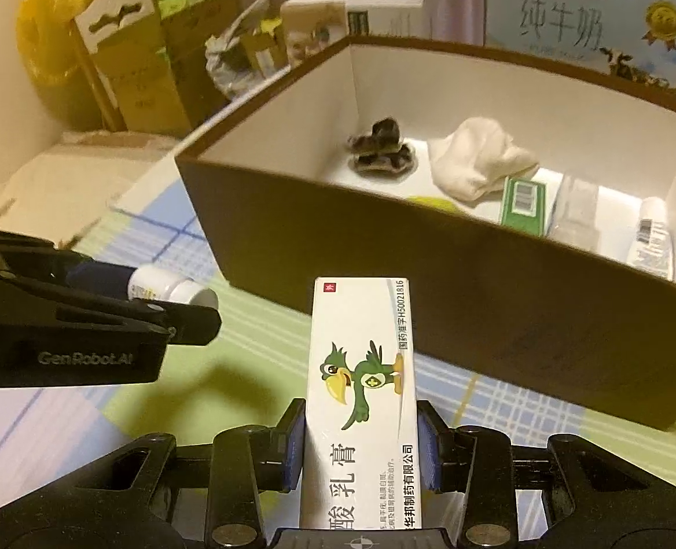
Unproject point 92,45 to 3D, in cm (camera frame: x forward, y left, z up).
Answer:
(108.2, 78.5, 74.3)

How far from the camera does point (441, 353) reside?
0.859 feet

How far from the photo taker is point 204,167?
0.796 feet

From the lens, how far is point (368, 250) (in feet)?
0.744

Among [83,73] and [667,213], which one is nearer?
[667,213]

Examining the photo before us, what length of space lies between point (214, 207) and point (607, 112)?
33.3cm

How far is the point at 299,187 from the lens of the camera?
216 mm

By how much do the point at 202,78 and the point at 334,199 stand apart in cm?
111.6

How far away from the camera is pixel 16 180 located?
1231mm

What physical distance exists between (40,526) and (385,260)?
19.7 centimetres

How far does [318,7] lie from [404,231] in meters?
0.407

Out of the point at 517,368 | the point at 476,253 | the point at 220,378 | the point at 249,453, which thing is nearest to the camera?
the point at 249,453

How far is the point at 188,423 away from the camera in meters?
0.258

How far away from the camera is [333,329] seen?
14.7 cm

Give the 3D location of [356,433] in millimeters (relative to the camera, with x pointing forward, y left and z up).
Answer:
(123, -5, -47)

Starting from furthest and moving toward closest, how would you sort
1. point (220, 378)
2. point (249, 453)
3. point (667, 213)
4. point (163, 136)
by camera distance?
point (163, 136), point (667, 213), point (220, 378), point (249, 453)

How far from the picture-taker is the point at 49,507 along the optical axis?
0.175ft

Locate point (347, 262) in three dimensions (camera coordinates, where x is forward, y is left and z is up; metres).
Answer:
(0.242, -0.005, 0.006)

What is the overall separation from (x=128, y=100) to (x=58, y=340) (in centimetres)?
127.6

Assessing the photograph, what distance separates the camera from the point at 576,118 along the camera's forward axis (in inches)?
13.13

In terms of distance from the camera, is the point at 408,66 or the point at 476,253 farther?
the point at 408,66

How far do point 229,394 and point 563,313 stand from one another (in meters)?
0.206

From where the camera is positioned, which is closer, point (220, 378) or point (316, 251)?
point (316, 251)
